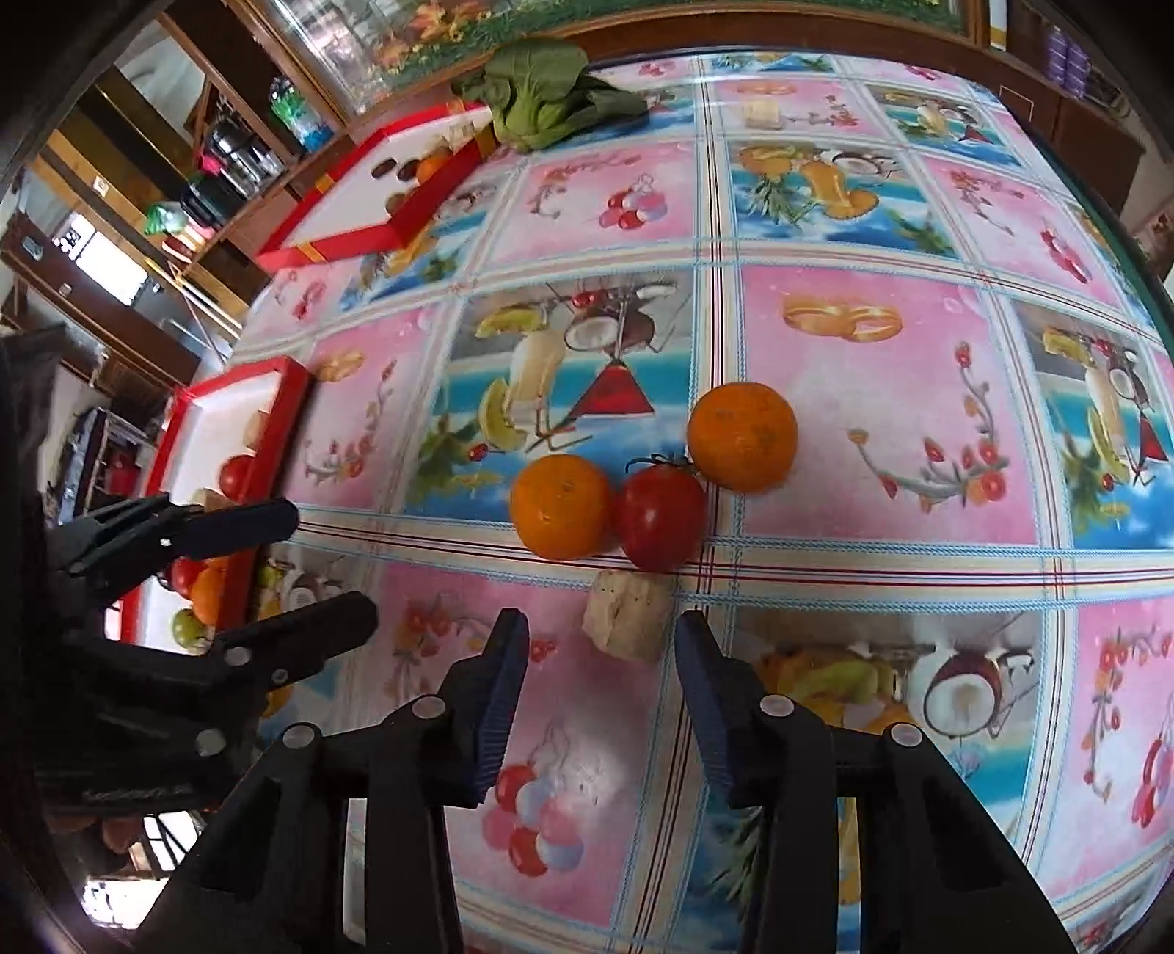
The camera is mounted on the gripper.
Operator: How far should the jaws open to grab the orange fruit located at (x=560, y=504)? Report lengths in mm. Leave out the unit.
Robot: 33
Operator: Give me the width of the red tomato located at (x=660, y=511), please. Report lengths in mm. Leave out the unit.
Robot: 27
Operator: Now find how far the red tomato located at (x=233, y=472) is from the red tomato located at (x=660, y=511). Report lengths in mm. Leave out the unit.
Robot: 258
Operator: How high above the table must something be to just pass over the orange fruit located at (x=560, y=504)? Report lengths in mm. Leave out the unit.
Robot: 28
